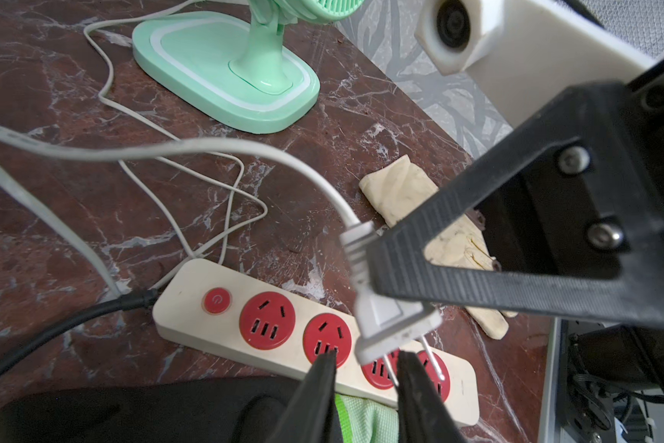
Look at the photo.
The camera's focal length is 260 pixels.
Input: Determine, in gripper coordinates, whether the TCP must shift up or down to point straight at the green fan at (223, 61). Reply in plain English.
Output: For pointing at the green fan at (223, 61), the required vertical shift in the gripper frame is up.
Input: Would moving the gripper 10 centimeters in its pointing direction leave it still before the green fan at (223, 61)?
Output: yep
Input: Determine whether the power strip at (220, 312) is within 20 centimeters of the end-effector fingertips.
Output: yep
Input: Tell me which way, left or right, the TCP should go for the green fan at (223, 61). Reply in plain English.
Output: The green fan at (223, 61) lies to the gripper's left.
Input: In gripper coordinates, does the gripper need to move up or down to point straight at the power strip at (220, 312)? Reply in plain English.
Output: In the end effector's frame, pointing straight at the power strip at (220, 312) requires the gripper to move down.
